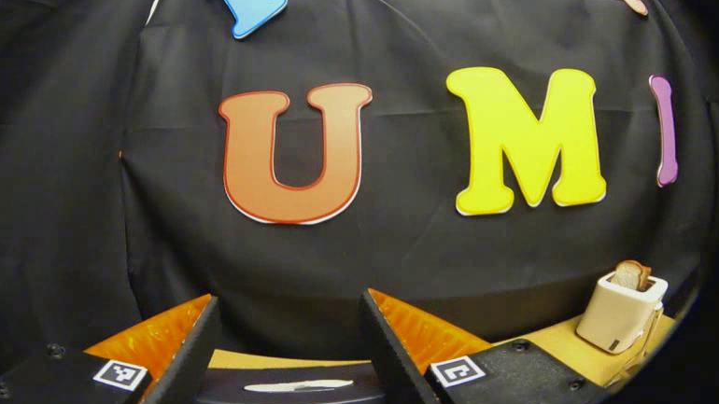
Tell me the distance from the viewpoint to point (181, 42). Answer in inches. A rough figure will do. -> 21in
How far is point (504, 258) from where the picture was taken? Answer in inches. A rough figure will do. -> 19in
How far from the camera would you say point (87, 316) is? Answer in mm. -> 402mm
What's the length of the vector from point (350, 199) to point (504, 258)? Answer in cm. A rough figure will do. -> 31cm
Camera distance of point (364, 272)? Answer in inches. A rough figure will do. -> 20in
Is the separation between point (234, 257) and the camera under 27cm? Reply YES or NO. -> NO
